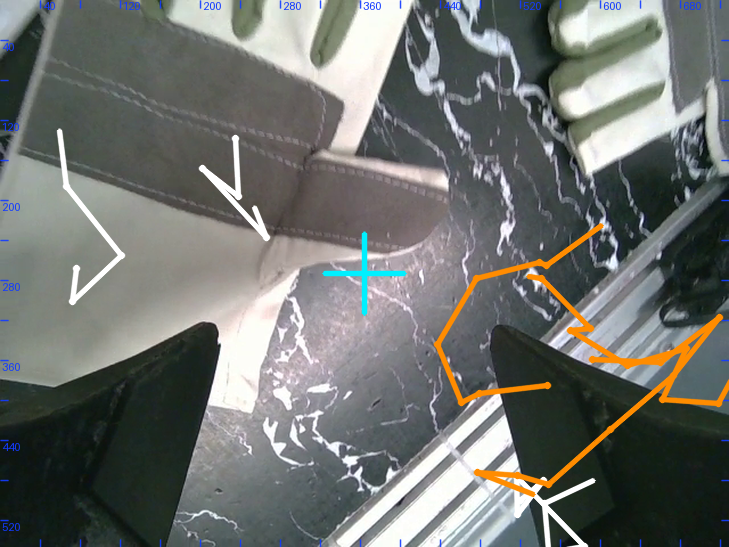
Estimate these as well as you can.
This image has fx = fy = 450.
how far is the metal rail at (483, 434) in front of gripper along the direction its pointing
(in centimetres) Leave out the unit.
2.7

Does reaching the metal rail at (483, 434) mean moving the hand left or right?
right

